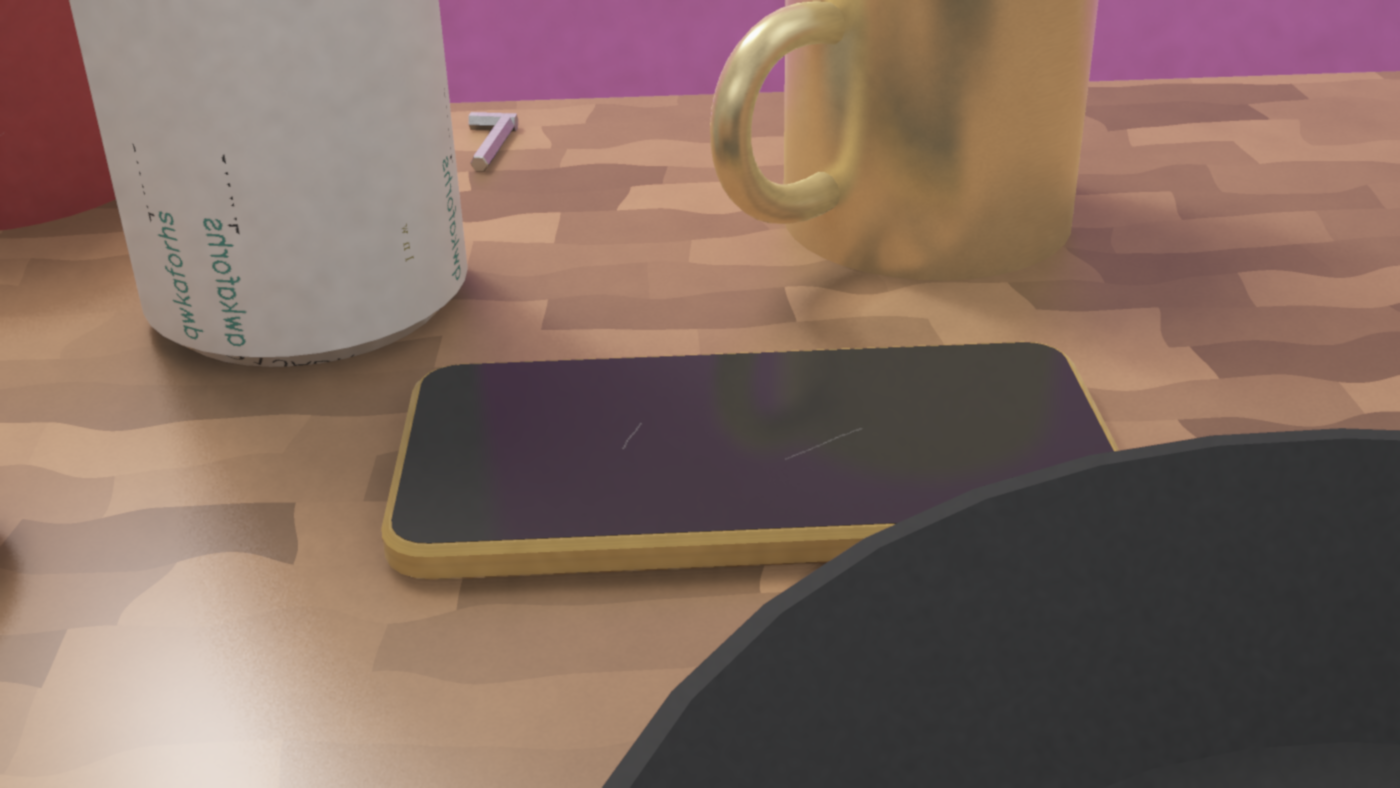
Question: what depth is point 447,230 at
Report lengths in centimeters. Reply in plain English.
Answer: Roughly 36.0 centimeters from the viewpoint.

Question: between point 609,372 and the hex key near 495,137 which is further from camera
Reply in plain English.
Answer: I think the hex key near 495,137.

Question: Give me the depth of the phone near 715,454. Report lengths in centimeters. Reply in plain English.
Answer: 30.2 centimeters, roughly.

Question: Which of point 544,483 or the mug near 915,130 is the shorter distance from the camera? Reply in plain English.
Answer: Point 544,483, by the look of it.

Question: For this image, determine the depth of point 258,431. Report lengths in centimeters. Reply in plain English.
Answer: Point 258,431 sits about 32.9 centimeters away.

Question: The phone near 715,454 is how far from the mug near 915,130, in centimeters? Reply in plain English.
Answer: Somewhere around 11.0 centimeters.

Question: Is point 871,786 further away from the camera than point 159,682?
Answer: no

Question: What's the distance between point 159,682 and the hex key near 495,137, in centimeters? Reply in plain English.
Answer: Straight line: 24.0 centimeters.

